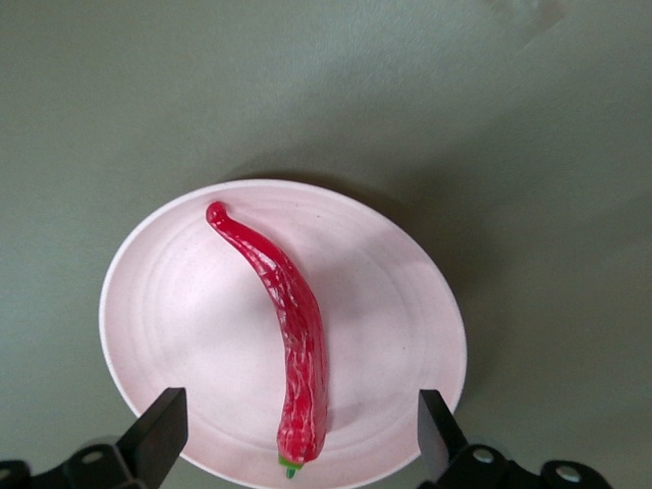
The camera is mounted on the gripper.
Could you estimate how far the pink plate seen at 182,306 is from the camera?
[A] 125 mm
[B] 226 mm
B
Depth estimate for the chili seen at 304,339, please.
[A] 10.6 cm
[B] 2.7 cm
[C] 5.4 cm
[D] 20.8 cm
D
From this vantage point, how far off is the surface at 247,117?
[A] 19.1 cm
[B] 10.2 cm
A
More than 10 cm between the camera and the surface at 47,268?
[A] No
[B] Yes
B
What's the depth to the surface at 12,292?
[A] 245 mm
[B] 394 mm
A
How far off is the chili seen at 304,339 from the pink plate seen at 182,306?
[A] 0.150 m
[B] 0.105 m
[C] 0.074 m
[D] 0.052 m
C
